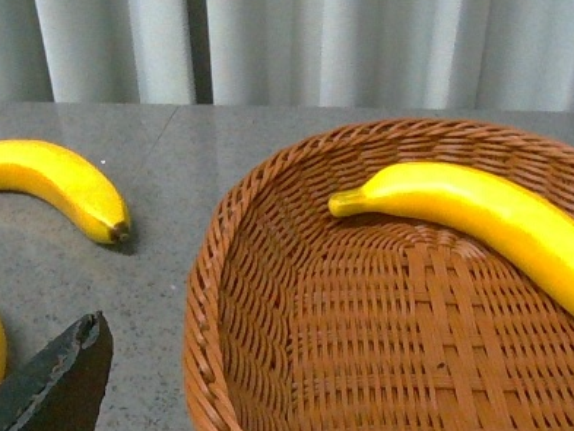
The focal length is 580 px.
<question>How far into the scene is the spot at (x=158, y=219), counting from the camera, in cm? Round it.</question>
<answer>Around 42 cm.</answer>
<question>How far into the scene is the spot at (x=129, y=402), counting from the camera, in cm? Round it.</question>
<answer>Around 28 cm.</answer>
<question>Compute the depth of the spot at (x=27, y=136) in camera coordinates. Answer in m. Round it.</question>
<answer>Around 0.55 m.</answer>
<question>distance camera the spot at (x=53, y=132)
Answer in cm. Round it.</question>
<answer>Around 56 cm.</answer>
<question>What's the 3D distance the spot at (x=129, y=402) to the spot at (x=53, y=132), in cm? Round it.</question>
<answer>Around 36 cm.</answer>
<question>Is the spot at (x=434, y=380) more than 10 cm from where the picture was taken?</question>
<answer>Yes.</answer>
